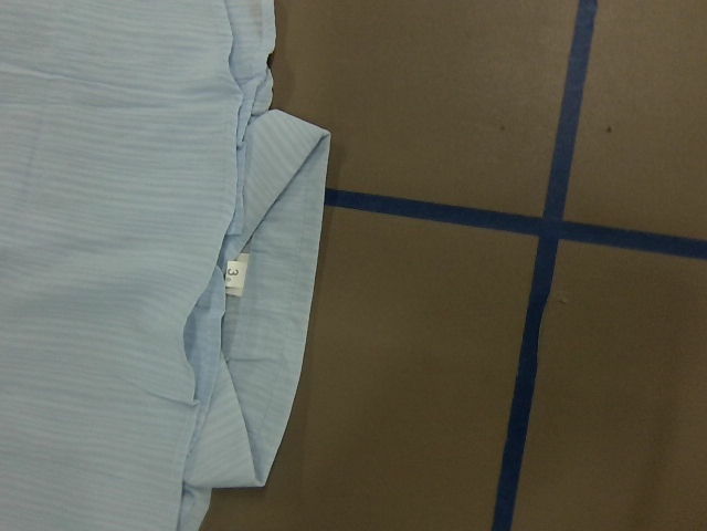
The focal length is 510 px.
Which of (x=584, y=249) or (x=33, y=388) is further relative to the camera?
(x=33, y=388)

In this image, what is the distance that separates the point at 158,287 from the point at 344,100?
15.3 centimetres

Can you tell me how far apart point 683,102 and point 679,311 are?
105 millimetres

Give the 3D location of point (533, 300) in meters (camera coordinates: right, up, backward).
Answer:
(0.092, -0.019, -0.265)

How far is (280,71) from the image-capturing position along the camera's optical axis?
0.979ft

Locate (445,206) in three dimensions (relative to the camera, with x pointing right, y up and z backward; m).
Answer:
(0.049, 0.031, -0.276)

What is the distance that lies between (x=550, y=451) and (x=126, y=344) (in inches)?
9.54

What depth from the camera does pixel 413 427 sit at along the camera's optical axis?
0.273 metres

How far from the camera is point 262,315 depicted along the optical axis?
29.1 cm

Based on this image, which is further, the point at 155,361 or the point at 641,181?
the point at 155,361

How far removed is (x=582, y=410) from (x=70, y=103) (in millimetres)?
350

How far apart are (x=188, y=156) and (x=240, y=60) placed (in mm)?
65

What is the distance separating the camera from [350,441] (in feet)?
0.916

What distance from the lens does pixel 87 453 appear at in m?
0.300

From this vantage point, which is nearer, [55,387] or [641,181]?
[641,181]

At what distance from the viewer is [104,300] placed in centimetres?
30.4

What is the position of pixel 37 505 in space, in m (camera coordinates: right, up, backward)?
(-0.190, -0.144, -0.304)

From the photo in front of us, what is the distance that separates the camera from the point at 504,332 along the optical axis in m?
0.267

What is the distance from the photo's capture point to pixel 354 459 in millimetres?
278

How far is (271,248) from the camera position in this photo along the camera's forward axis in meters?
0.293

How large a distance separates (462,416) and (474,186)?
12.2 cm
